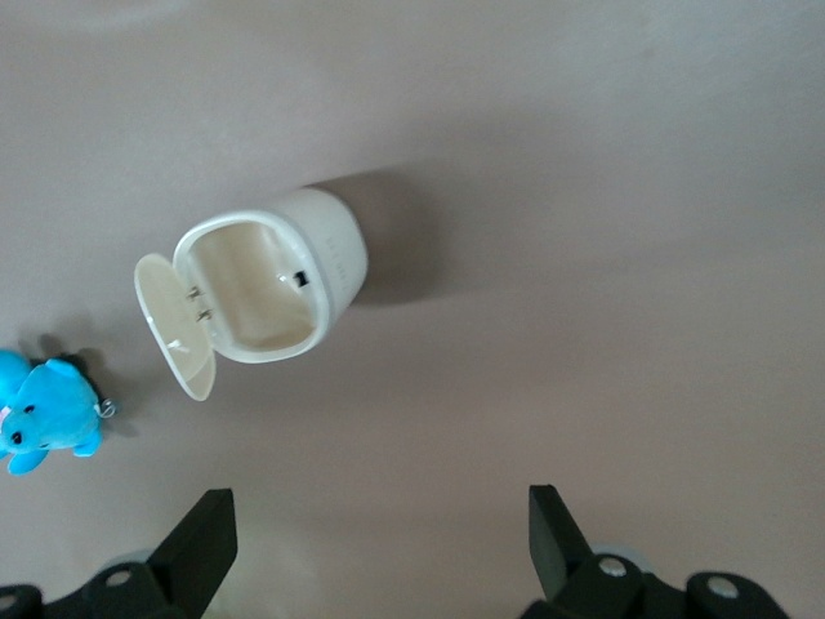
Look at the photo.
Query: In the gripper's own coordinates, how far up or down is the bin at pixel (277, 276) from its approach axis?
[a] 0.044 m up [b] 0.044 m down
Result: a
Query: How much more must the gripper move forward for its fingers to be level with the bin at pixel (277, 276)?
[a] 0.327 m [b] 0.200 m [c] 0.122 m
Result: a
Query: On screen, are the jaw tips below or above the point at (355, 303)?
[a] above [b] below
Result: b
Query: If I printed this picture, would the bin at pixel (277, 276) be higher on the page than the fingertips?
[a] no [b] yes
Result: b
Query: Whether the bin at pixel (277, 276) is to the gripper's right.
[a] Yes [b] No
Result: b
